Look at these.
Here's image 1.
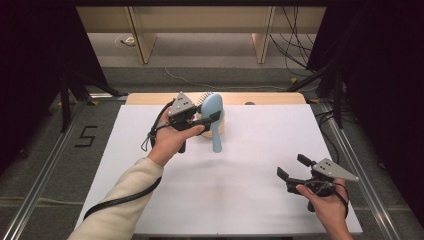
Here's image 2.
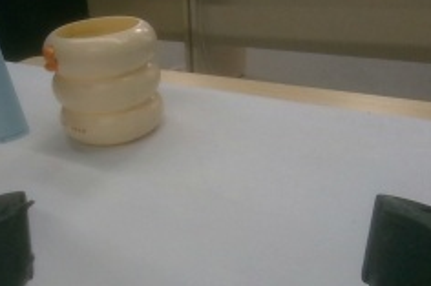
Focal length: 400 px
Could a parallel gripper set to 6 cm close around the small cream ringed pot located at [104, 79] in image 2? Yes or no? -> No.
